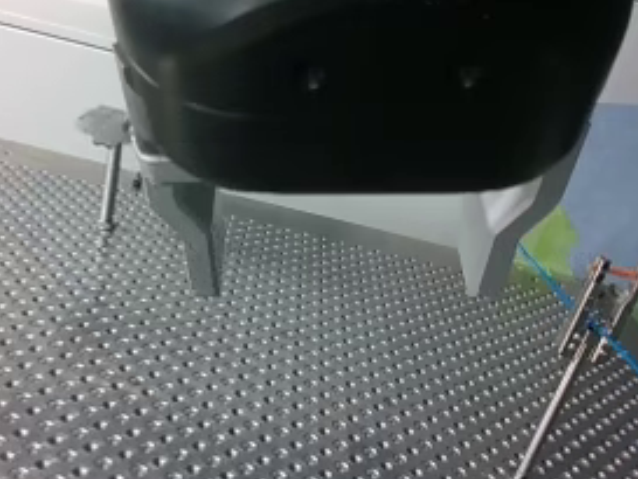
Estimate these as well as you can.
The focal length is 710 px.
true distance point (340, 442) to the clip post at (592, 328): 172 mm
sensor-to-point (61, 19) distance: 1239 mm
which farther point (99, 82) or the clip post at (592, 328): point (99, 82)
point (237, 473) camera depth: 412 mm
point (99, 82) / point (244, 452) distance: 942 mm
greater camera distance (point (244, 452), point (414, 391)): point (414, 391)
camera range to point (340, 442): 464 mm
